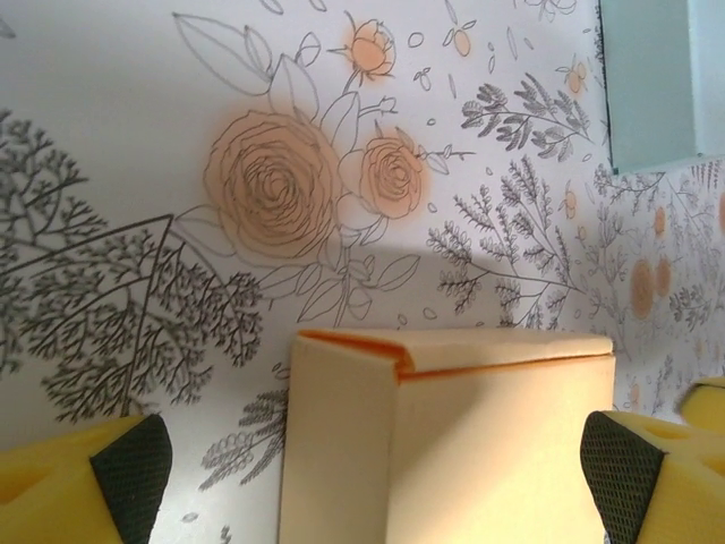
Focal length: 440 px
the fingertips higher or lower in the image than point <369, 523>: Higher.
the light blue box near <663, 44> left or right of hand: Right.
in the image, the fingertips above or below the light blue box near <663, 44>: Below.
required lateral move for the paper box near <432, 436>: Right.
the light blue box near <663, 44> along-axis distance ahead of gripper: 0.178 m.
